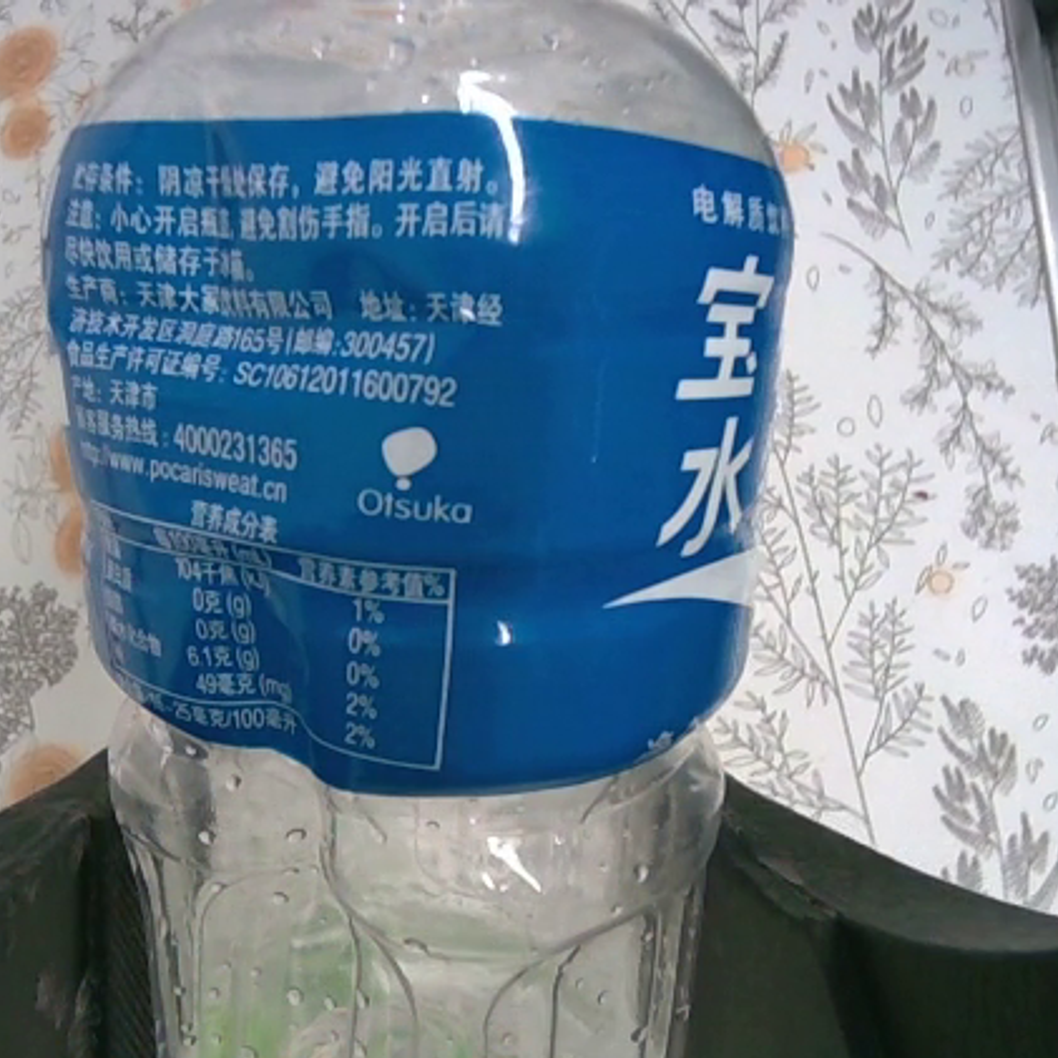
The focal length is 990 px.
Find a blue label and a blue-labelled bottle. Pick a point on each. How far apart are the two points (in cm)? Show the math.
Blue label: pixel (420, 378), depth: about 6.3 cm
Blue-labelled bottle: pixel (420, 275), depth: about 6.1 cm
Offset across the image: about 0.6 cm
Depth offset = 6.3 - 6.1 = 0.2 cm
Distance = sqrt(offset across the image^2 + depth offset^2) = sqrt(0.6^2 + 0.2^2) = 0.6 cm
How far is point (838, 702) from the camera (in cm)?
32.9
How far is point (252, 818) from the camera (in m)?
0.081
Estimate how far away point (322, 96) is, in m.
0.064
